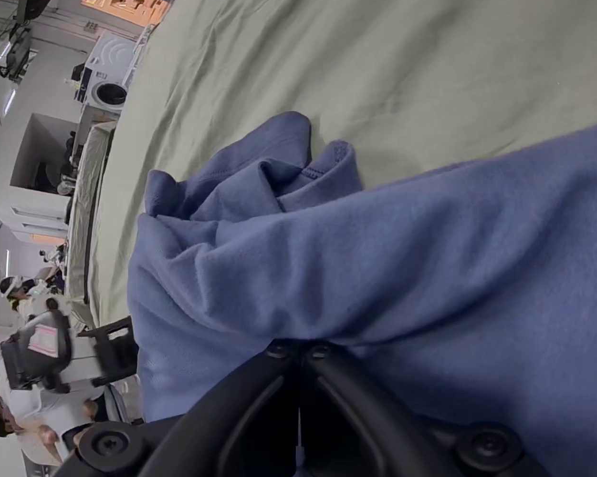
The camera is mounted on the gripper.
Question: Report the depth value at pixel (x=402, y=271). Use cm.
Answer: 8 cm

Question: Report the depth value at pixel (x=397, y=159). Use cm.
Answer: 9 cm

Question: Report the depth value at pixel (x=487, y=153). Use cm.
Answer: 7 cm

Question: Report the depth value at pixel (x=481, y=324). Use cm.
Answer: 7 cm

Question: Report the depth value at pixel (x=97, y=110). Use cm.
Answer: 228 cm

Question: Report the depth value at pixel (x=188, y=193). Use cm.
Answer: 15 cm

